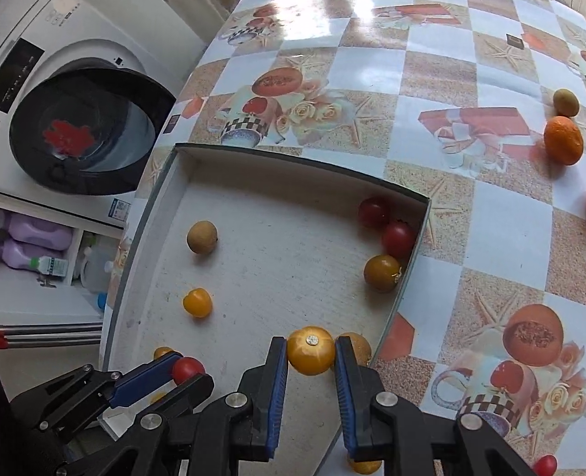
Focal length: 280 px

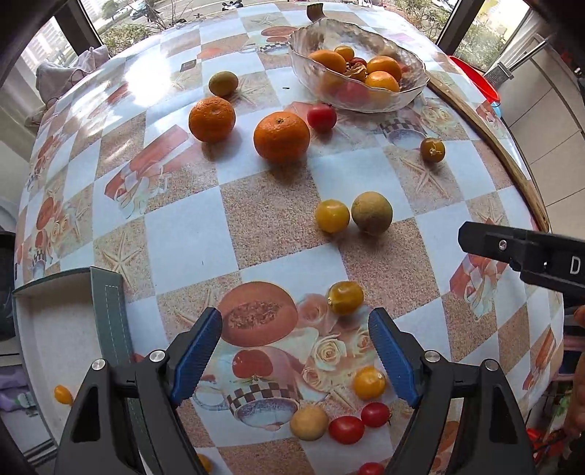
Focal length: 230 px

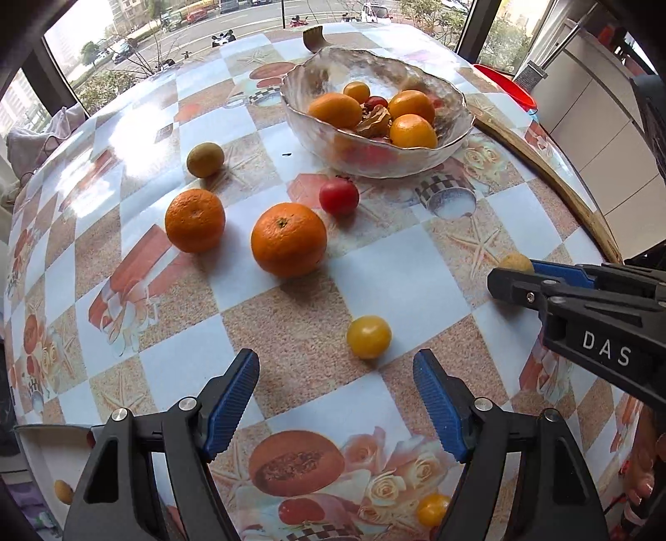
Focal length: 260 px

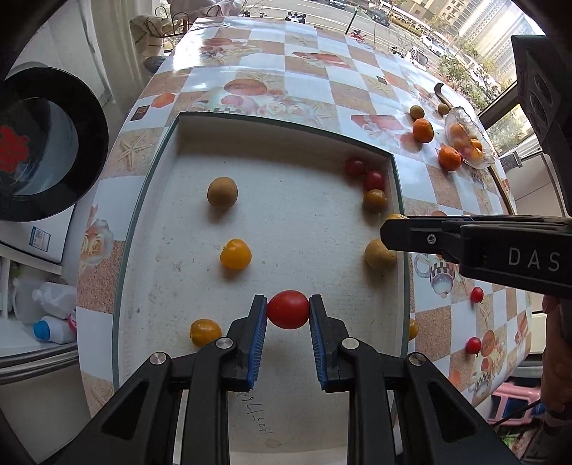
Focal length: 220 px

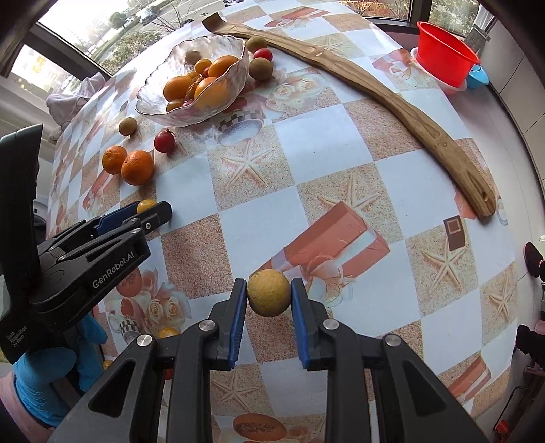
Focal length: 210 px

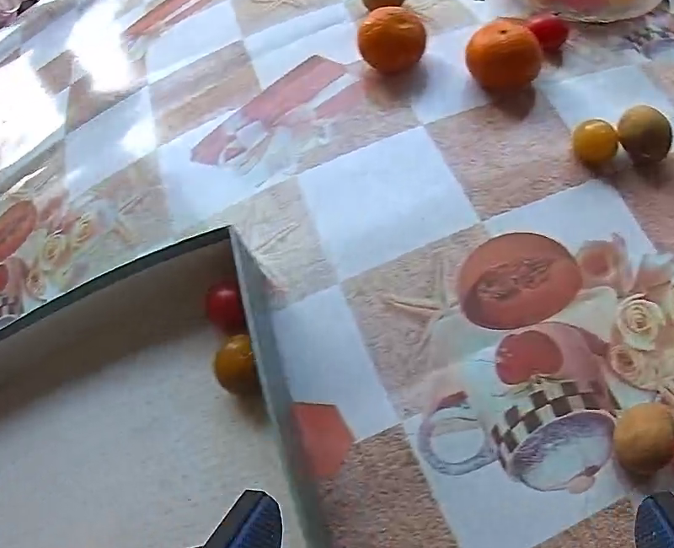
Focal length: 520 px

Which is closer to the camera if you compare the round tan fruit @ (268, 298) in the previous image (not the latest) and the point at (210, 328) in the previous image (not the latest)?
The point at (210, 328) in the previous image (not the latest).
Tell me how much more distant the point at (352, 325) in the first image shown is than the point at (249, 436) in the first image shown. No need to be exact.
Approx. 11 centimeters.
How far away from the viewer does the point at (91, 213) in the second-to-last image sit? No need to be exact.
Approx. 23 centimeters.
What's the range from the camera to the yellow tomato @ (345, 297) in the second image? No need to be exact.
Approx. 12 centimeters.
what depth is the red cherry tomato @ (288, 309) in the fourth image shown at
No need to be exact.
Approx. 11 centimeters.
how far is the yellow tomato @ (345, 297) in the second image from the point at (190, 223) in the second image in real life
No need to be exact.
Approx. 11 centimeters.
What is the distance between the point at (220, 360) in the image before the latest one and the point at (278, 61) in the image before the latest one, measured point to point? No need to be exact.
Approx. 27 centimeters.
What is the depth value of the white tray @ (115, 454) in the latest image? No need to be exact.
Approx. 20 centimeters.
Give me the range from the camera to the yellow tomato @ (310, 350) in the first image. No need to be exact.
Approx. 11 centimeters.
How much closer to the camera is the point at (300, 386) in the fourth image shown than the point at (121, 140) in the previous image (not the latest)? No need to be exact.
8 centimeters.
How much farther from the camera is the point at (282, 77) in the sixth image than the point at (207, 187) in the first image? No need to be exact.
4 centimeters.
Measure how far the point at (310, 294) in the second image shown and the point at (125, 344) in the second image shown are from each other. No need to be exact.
Approx. 14 centimeters.
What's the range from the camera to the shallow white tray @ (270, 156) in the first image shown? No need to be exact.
Approx. 19 centimeters.
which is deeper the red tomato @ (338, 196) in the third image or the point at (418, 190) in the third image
The point at (418, 190) in the third image.
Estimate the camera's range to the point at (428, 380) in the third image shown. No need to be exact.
Approx. 9 centimeters.
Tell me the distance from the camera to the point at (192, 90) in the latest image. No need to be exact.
Approx. 30 centimeters.
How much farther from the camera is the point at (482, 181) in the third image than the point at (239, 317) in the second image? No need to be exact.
3 centimeters.
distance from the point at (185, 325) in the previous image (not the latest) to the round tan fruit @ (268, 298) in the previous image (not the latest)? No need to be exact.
Approx. 11 centimeters.
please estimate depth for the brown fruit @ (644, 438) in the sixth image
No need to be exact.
Approx. 15 centimeters.
